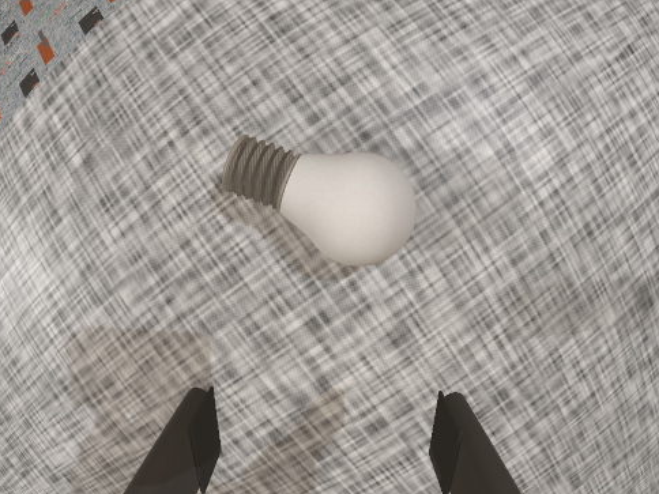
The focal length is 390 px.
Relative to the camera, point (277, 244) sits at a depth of 0.182 metres.
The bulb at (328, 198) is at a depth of 0.137 metres.
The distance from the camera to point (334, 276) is 0.182 metres.
